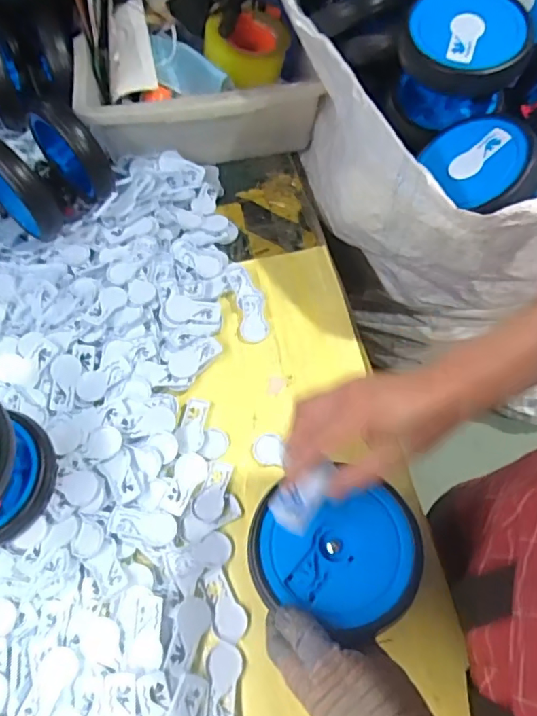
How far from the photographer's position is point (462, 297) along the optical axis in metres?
0.692

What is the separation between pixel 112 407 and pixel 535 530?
0.422m

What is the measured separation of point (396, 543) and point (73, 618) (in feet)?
1.013

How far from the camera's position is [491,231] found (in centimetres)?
51.3

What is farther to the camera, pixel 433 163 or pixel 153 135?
pixel 153 135

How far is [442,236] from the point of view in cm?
55.7

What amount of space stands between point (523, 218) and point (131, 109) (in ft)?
1.591

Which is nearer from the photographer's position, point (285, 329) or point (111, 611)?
point (111, 611)

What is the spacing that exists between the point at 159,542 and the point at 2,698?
0.179 metres

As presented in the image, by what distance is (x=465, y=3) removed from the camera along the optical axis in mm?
567

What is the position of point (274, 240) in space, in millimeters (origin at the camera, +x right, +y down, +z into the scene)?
(8, -158, 730)

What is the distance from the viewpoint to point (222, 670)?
482mm

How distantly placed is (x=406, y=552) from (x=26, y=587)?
1.173ft

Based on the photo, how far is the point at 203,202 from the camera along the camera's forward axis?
29.92 inches

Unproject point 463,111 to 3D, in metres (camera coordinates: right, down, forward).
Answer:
(0.230, -0.290, 0.642)

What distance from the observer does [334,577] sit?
414 mm

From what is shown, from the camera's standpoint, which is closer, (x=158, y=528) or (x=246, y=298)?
(x=158, y=528)

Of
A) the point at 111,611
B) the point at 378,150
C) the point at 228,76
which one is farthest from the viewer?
the point at 228,76

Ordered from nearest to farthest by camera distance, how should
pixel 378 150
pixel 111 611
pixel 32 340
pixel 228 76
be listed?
pixel 111 611 < pixel 378 150 < pixel 32 340 < pixel 228 76

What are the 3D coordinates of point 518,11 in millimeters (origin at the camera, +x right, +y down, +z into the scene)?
(263, -364, 573)

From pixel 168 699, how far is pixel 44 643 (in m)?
0.123

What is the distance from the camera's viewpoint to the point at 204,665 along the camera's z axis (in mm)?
482

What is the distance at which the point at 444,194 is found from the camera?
0.505 metres
